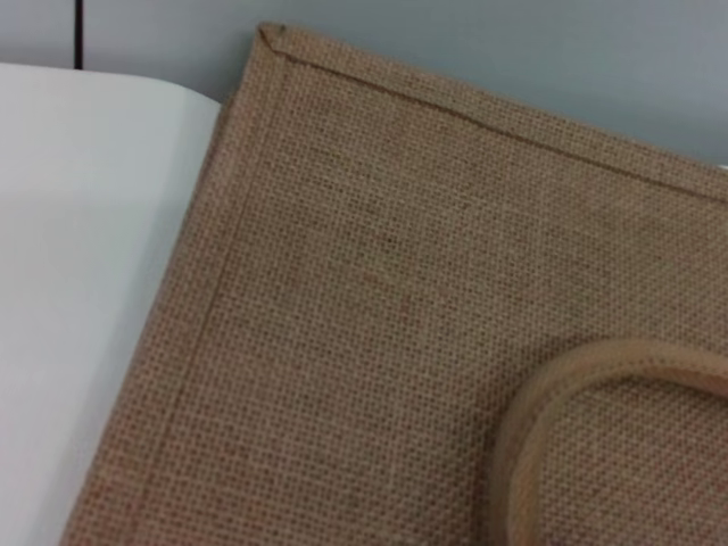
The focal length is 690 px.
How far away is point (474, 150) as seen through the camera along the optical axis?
291 millimetres

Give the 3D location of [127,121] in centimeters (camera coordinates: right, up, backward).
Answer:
(-9.0, 6.1, -27.5)

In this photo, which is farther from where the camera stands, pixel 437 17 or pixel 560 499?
pixel 437 17

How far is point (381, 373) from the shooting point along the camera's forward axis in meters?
0.231

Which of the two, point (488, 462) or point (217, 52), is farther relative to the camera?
point (217, 52)

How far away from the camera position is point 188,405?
0.207 m

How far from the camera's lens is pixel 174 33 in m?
0.296

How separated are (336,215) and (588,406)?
114 mm

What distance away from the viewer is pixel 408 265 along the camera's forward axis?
0.257 m

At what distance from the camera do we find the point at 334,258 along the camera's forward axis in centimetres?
25.0

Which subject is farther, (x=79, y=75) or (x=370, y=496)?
(x=79, y=75)

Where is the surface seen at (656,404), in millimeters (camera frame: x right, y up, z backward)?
(111, -48, -259)

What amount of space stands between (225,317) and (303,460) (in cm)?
5.3

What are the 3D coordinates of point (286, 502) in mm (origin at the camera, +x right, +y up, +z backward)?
(-20, -65, -200)

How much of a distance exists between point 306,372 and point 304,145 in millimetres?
95

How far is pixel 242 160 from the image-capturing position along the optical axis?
10.28 inches

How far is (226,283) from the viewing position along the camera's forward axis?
0.769ft

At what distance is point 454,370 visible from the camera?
240 mm

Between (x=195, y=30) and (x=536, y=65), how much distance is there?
157 mm

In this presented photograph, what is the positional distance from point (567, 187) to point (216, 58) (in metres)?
0.162

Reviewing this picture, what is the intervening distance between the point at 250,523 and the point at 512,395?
9.9cm
